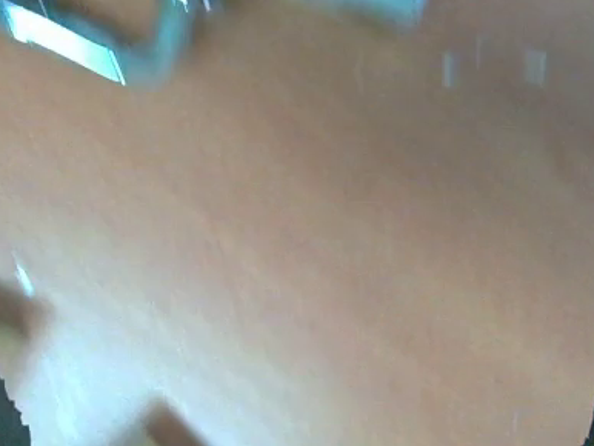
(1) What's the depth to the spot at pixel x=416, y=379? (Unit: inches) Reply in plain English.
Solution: It's 7.2 inches away.
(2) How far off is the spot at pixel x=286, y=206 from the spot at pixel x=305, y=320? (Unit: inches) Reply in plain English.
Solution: roughly 1.3 inches
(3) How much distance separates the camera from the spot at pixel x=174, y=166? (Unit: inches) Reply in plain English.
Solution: 6.8 inches.
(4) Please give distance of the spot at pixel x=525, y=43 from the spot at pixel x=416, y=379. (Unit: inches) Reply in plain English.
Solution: Just about 4.1 inches.
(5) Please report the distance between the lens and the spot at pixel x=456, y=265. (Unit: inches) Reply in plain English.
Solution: Approximately 7.0 inches.
